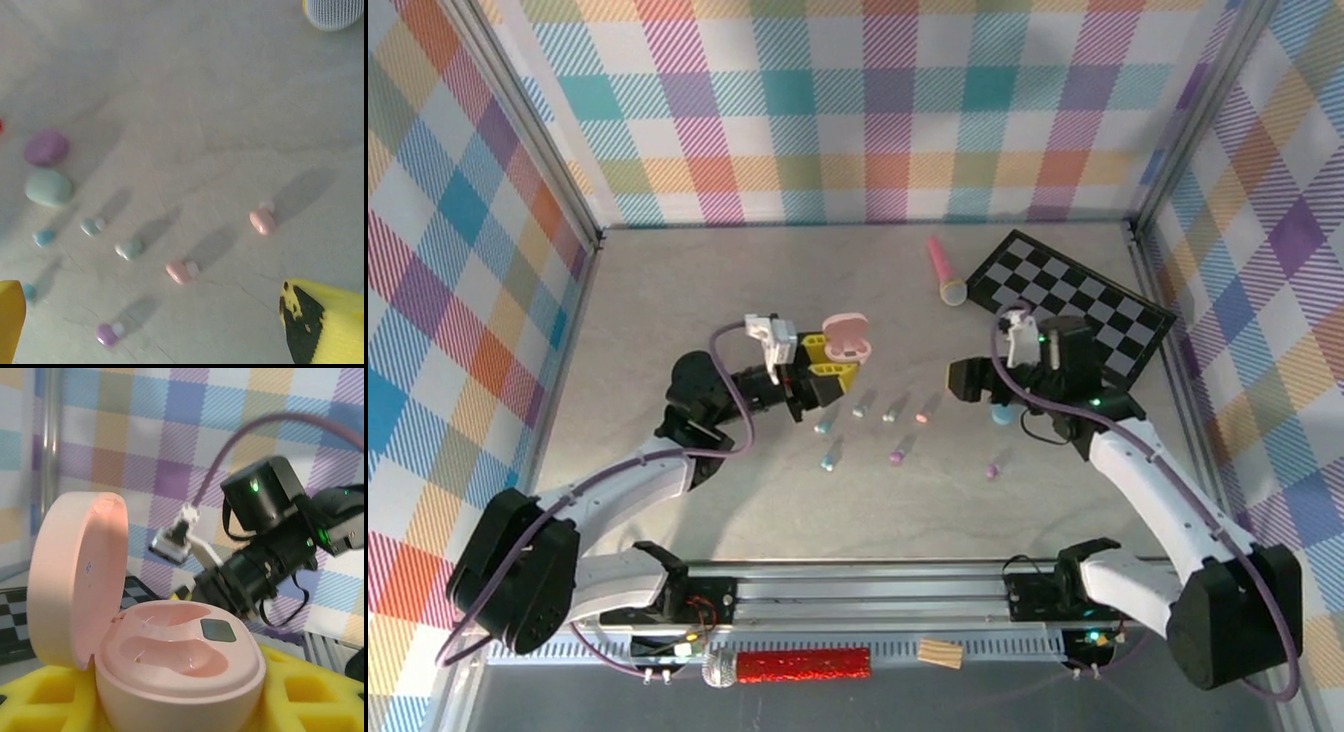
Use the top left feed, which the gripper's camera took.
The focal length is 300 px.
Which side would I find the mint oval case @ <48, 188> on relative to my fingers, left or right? Left
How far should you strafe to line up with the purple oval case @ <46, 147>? 126 mm to the left
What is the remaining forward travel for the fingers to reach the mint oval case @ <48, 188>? 236 mm
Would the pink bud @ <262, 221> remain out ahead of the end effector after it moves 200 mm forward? No
